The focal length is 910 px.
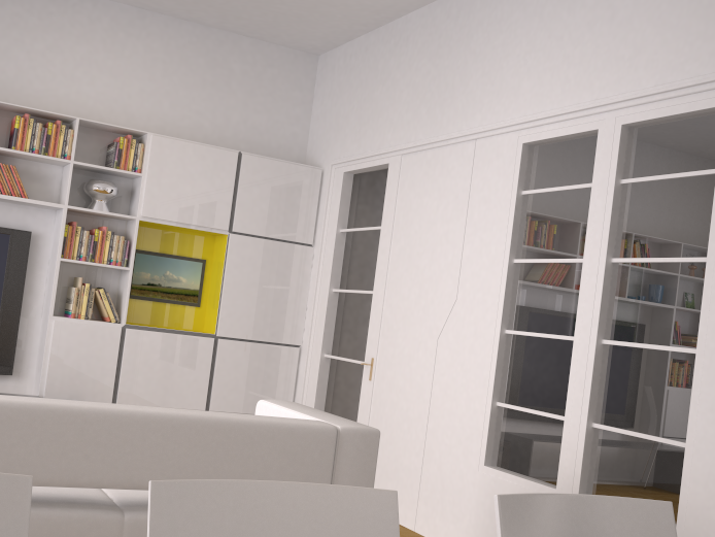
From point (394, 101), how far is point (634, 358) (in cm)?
299

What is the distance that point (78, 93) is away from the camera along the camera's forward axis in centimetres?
696

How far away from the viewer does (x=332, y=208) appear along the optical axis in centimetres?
729

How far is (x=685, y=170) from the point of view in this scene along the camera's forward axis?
4.29 meters

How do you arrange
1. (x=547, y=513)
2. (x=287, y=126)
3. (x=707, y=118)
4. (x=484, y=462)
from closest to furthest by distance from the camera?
(x=547, y=513) < (x=707, y=118) < (x=484, y=462) < (x=287, y=126)

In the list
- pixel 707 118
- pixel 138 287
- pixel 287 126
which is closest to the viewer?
pixel 707 118

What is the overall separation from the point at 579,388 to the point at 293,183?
11.4ft

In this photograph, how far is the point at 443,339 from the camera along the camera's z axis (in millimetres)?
5700

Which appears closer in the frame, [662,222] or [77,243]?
[662,222]

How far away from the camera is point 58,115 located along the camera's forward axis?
6570mm

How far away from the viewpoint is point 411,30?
21.6 ft

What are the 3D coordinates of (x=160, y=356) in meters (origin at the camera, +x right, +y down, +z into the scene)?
(-1.50, 0.67, 6.87)

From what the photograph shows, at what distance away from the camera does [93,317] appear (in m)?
6.92

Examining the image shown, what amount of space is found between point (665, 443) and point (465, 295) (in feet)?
5.58

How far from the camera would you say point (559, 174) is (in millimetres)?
5042

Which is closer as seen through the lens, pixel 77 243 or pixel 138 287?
pixel 77 243

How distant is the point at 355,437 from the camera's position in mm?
3347

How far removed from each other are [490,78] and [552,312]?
5.20ft

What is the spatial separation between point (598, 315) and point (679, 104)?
3.47ft

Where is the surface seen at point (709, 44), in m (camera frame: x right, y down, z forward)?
(1.57, -1.00, 4.22)

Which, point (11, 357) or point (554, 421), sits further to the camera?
point (11, 357)

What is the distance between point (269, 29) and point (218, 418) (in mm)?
4918

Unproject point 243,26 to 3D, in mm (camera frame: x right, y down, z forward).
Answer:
(-918, -1946, 7356)
